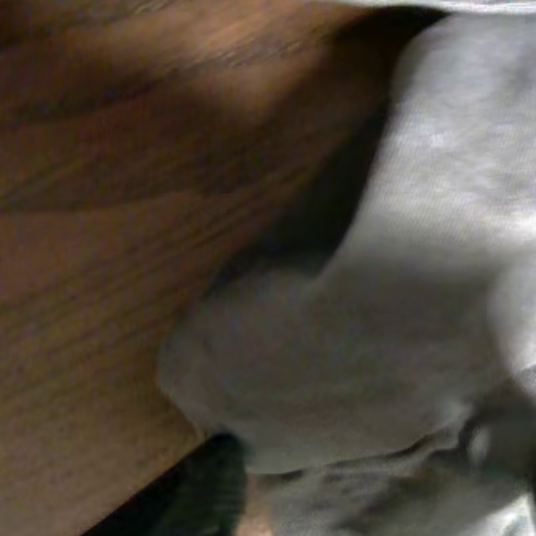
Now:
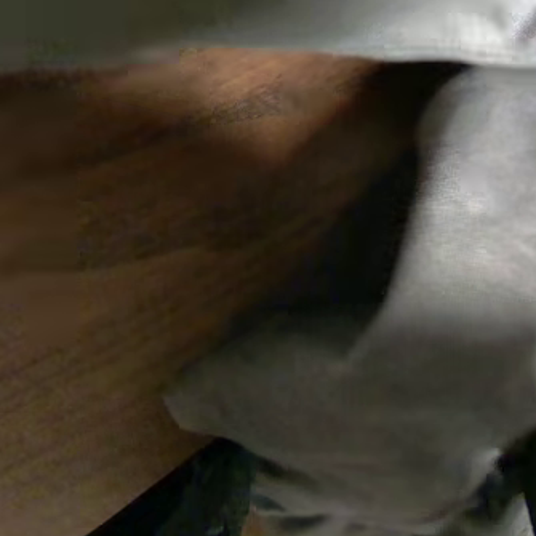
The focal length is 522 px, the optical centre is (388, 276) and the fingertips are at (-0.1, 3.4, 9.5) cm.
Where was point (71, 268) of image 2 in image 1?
[67, 208]
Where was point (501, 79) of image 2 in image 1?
[473, 27]
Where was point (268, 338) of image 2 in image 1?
[254, 277]
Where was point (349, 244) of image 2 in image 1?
[333, 190]
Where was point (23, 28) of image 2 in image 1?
out of view
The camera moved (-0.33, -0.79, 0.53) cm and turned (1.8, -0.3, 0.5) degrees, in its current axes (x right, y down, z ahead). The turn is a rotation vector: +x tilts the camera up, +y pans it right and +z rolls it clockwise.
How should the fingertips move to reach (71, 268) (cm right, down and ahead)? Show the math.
Match in image 1: (67, 208)
Lens distortion: small
With the camera's turn undone = (67, 208) rotated by (-1.8, 0.3, -0.5) degrees = (71, 228)
Parallax in y = 228 − 268 = -40 px
Pixels from centre = 228 − 276 = -48 px
Depth = (focal length × move down − pixels from centre × move ahead) ÷ parallax = (522 × (-0.79) − (-48) × 0.53) ÷ (-40) = (-412.38 − (-25.44)) ÷ (-40) = -386.94 ÷ (-40) = 9.7 cm
Right of the camera = (x − centre x) × depth ÷ focal length = (71 − 388) × 9.7 ÷ 522 = -5.9 cm
Down from the camera = (y − centre y) × depth ÷ focal length = (268 − 276) × 9.7 ÷ 522 = -0.1 cm
Offset = (right, down, depth) − fingertips = (-5.9, -0.1, 9.7) − (-0.1, 3.4, 9.5) = (-5.8, -3.5, 0.2) cm
Between the fingers? no
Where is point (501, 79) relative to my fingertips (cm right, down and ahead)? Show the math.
Match in image 1: (473, 27)
Lens distortion: small
With the camera's turn undone = (473, 27) rotated by (-1.8, 0.3, -0.5) degrees = (472, 46)
Parallax in y = 46 − 79 = -33 px
Pixels from centre = 46 − 276 = -230 px
Depth = (focal length × move down − pixels from centre × move ahead) ÷ parallax = (522 × (-0.79) − (-230) × 0.53) ÷ (-33) = (-412.38 − (-121.9)) ÷ (-33) = -290.48 ÷ (-33) = 8.8 cm
Right of the camera = (x − centre x) × depth ÷ focal length = (501 − 388) × 8.8 ÷ 522 = 1.9 cm
Down from the camera = (y − centre y) × depth ÷ focal length = (79 − 276) × 8.8 ÷ 522 = -3.3 cm
Offset = (right, down, depth) − fingertips = (1.9, -3.3, 8.8) − (-0.1, 3.4, 9.5) = (2.0, -6.7, -0.7) cm
Between the fingers? no
